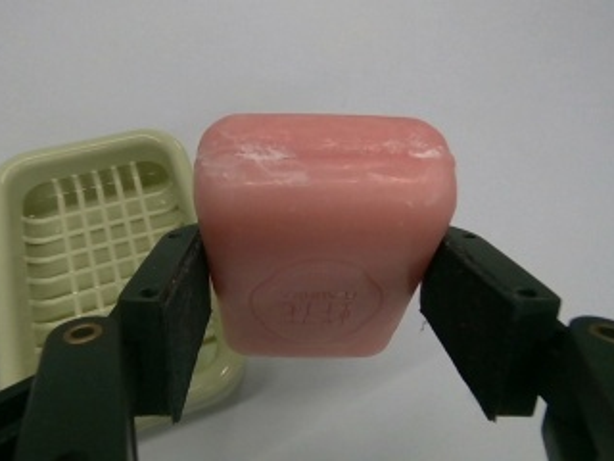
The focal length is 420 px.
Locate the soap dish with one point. 96,250
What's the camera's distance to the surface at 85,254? Around 0.171 m.
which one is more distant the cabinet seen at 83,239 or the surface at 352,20 I can't find the cabinet in this picture.
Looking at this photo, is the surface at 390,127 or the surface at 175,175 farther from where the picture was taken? I think the surface at 175,175.
